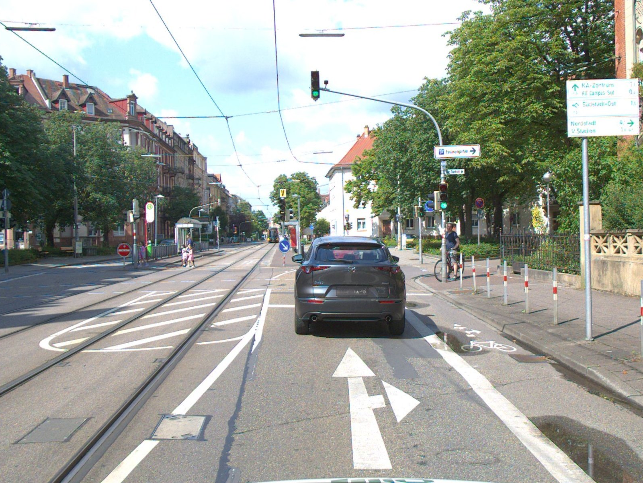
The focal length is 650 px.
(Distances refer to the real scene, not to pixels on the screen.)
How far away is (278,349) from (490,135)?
21.7 m

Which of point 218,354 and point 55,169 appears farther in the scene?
point 55,169

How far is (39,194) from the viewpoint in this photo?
47.1m

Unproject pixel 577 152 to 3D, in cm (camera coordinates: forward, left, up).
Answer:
(1614, -647, 213)

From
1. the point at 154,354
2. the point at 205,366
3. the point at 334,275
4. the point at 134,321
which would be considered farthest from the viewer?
the point at 134,321

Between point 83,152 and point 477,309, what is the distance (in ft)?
174

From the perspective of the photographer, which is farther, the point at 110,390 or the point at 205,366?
the point at 205,366

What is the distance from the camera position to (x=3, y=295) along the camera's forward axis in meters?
20.0

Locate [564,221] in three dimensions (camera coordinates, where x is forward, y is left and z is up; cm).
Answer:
(1779, -677, 54)

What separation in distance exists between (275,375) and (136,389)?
1564 mm

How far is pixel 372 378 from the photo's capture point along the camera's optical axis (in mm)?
7164

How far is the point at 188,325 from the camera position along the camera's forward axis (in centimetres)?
1139

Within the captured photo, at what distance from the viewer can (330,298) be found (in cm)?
965

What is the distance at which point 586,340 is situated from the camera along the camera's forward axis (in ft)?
29.2

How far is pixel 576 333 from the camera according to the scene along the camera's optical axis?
9.46 meters

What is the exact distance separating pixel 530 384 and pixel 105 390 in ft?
14.5

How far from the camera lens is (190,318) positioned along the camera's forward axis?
1229cm

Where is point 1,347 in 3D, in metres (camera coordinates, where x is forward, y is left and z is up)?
(9.53, 4.59, -1.45)

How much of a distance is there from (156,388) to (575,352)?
5.22 m

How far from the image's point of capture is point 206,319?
1204 centimetres

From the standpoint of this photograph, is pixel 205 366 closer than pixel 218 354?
Yes

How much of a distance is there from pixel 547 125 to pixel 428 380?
24.3m

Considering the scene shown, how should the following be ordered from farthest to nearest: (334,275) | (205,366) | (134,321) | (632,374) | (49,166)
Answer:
(49,166) > (134,321) > (334,275) > (205,366) > (632,374)
